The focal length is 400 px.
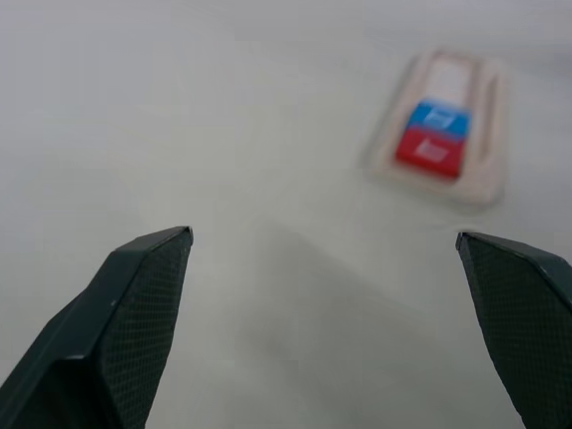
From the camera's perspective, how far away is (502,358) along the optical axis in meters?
0.079

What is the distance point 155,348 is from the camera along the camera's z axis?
7.7 cm

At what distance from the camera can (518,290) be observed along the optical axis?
7.3 cm

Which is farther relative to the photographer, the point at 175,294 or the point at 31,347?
the point at 175,294

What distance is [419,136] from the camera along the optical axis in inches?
8.04

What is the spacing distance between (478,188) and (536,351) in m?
0.134

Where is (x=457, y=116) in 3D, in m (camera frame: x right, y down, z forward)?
(0.096, -0.055, 0.216)

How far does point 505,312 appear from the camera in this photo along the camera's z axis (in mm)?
78

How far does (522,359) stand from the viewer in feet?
0.235

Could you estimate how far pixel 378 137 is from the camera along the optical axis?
0.209m

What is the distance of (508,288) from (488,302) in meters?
0.010

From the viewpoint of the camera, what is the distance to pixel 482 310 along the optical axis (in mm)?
89

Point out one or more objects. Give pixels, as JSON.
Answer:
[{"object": "tray", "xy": [484, 101]}]

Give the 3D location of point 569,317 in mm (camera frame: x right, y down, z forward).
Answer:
(45, 16, 60)

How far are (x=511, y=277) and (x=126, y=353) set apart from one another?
0.239 feet

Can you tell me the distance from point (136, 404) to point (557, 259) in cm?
8.1

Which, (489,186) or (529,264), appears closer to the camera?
(529,264)

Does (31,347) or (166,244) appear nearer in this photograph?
(31,347)
